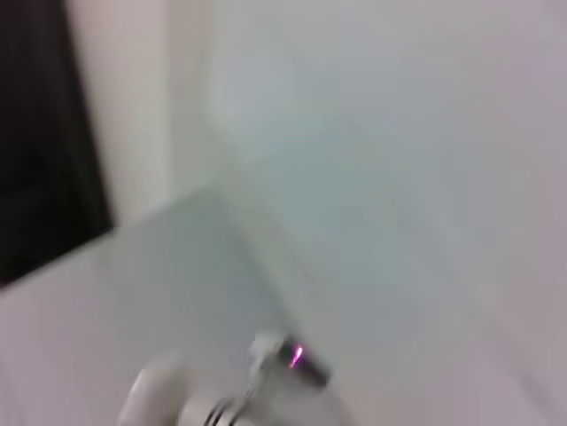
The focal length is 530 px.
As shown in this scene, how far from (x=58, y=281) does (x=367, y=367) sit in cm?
95.4

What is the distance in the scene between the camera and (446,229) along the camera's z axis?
746 mm

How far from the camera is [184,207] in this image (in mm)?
1673

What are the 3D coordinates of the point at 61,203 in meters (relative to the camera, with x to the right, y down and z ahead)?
(-1.843, -0.096, 4.374)

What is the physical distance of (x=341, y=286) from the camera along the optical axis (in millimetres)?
1109

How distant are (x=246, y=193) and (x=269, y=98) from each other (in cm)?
45.3

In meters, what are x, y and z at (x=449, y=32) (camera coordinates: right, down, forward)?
(0.177, -0.202, 0.597)

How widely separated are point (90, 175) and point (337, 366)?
317.6 cm

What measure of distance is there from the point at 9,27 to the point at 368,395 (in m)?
3.111

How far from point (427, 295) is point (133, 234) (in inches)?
41.49

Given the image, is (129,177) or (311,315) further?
(129,177)

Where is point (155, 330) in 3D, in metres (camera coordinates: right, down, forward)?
(-0.381, 0.327, 1.533)

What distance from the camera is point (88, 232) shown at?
4.560 metres

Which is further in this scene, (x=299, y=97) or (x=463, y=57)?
(x=299, y=97)

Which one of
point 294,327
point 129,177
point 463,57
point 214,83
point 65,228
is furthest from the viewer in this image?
point 65,228

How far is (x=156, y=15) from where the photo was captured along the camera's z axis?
4.580 feet

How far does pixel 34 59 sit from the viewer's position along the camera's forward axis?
135.25 inches

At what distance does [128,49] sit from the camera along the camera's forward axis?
1762 mm

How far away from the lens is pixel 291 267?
1.378 metres

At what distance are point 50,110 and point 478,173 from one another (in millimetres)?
3747

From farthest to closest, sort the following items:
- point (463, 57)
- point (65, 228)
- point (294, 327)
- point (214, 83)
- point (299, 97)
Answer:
1. point (65, 228)
2. point (294, 327)
3. point (214, 83)
4. point (299, 97)
5. point (463, 57)

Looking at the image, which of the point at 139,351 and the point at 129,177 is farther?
the point at 129,177

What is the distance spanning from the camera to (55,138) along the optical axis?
404.5 centimetres
